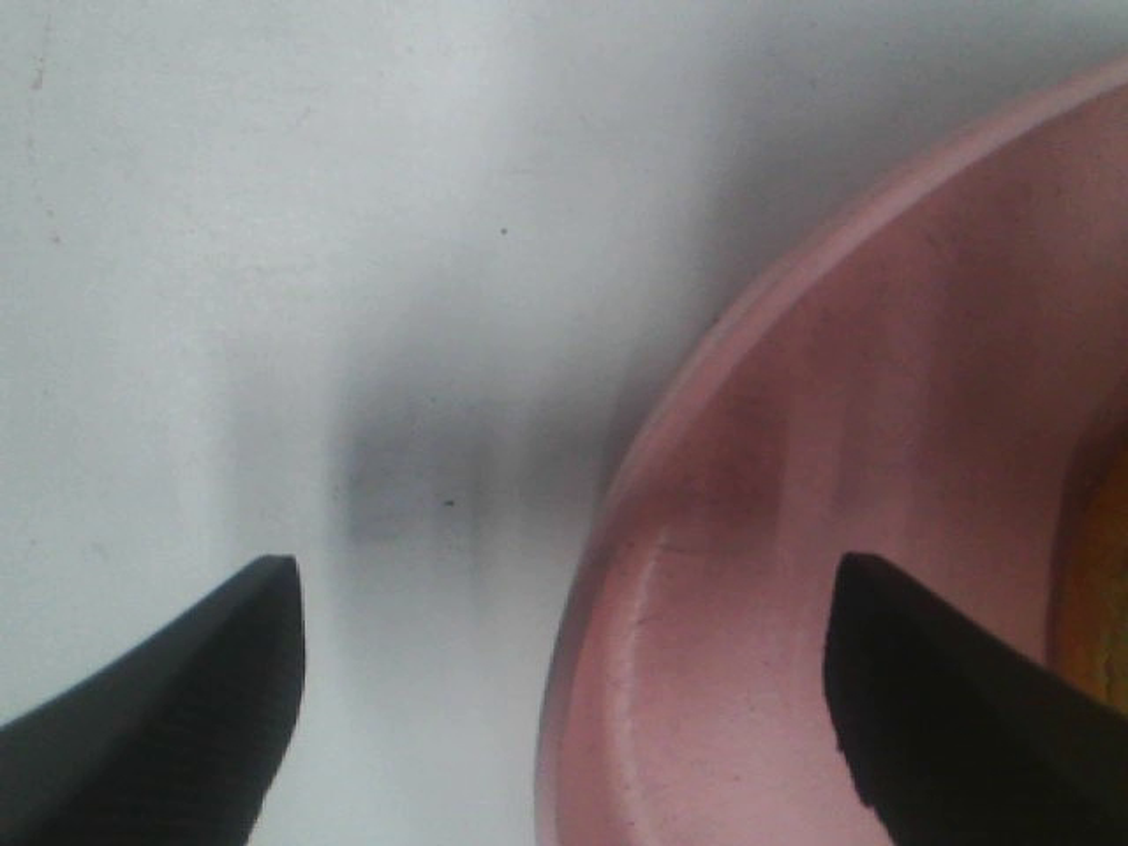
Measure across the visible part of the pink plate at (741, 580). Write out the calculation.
Physical size ≈ 6.7 cm
Opposite edges: (664, 402), (1072, 526)
Size in pixels = √((1072 − 664)² + (526 − 402)²) = 426 px
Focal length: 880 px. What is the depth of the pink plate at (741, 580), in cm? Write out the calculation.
Depth = focal length × physical size / size in pixels = 880 × 6.7 / 426 = 13.8 cm
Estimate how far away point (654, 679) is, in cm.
14.6
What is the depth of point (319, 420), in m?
0.14
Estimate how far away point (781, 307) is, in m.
0.13
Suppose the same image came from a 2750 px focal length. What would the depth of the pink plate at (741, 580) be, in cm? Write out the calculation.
Depth = focal length × physical size / size in pixels = 2750 × 6.7 / 426 = 43.3 cm
